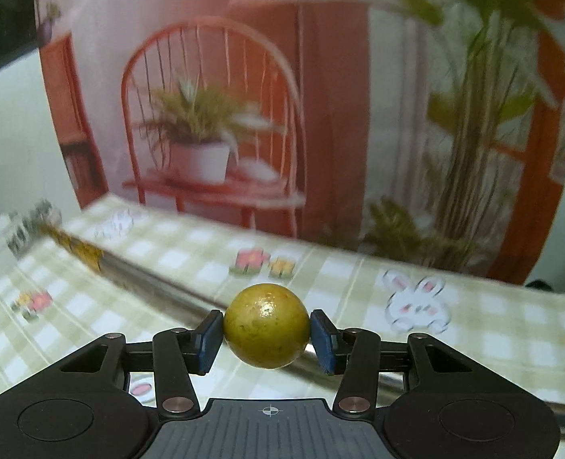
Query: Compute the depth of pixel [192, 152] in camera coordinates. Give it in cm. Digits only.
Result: 59.8
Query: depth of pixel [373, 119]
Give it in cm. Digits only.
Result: 45.3
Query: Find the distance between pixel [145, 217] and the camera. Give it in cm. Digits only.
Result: 48.3
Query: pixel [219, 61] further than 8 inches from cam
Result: Yep.
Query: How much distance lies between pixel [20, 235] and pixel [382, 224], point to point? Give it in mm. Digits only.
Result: 763
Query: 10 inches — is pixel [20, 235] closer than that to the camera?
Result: Nope.
